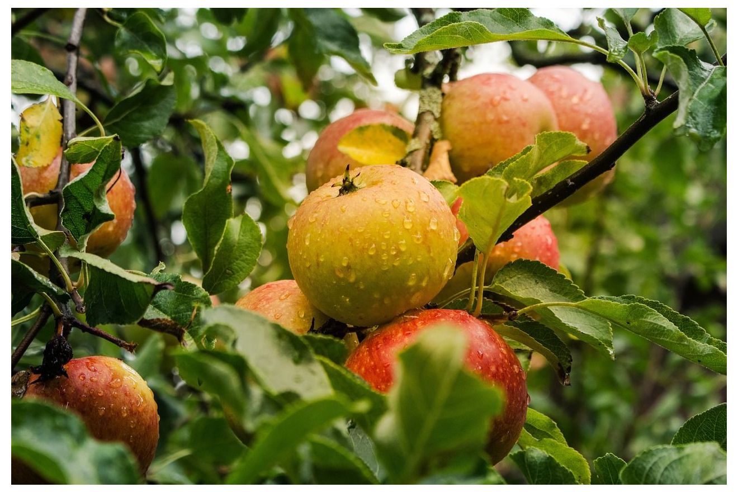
Q: I need the length of the green leaf at pixel <479, 30>. Round it. Write numbers in words.
A: Eight centimetres
Q: So how far away from us is the apple at pixel <476, 360> in this picture? Round it. Write numbers in words.
A: Forty-one centimetres
Q: What's the span of the apple at pixel <476, 360> along its longest direction? Round it. Write numbers in words.
A: Seven centimetres
